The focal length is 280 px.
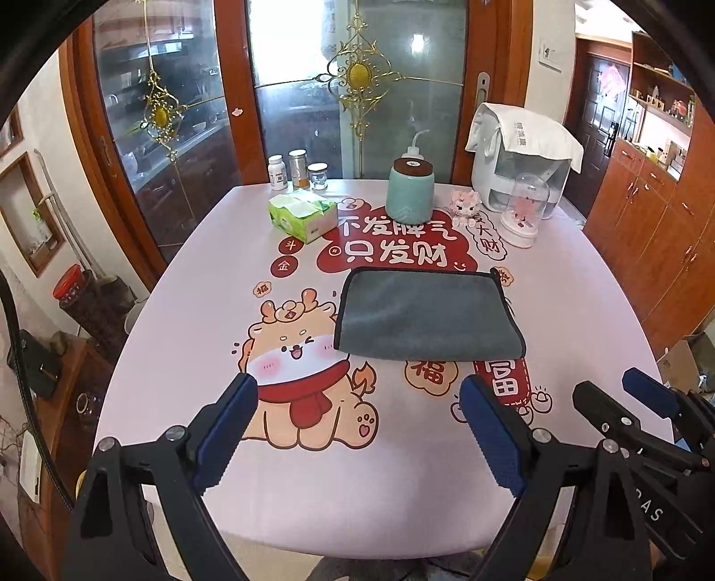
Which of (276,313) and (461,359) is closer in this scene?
(461,359)

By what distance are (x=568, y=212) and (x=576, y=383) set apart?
2.788 m

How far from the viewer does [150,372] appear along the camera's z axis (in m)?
0.373

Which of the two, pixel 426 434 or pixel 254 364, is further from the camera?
pixel 254 364

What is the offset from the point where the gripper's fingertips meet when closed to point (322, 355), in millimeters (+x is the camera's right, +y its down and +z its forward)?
(-49, 42, 271)

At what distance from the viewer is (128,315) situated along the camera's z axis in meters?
1.198

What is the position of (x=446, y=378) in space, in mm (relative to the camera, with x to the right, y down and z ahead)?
(130, 108, 371)

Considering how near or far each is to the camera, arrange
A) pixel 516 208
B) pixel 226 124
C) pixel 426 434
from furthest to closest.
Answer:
pixel 226 124, pixel 516 208, pixel 426 434

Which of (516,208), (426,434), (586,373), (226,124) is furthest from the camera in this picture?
(226,124)

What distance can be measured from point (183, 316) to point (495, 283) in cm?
60.0

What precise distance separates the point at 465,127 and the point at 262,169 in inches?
25.31

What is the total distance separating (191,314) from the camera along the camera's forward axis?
0.455 metres

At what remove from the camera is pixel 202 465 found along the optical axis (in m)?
0.062

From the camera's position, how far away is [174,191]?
0.877m

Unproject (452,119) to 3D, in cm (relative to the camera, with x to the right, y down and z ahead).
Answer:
(29.0, -54.9, 64.9)

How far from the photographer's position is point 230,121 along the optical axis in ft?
2.095

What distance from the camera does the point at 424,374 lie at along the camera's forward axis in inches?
14.80

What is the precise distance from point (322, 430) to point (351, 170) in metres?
0.767

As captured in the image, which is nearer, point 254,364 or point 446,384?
point 446,384

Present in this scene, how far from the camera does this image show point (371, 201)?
0.695 metres

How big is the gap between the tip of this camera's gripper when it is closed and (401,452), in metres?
0.239

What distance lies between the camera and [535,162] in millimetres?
533

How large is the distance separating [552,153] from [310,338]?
0.699m

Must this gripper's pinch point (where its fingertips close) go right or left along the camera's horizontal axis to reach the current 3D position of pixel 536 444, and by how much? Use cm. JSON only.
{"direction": "right", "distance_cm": 5.7}

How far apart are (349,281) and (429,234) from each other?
0.243m

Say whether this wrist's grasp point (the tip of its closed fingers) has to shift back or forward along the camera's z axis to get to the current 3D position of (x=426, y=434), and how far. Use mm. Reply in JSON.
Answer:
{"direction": "forward", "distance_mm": 189}

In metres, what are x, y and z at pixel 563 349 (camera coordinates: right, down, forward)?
(0.375, 0.083, 0.386)
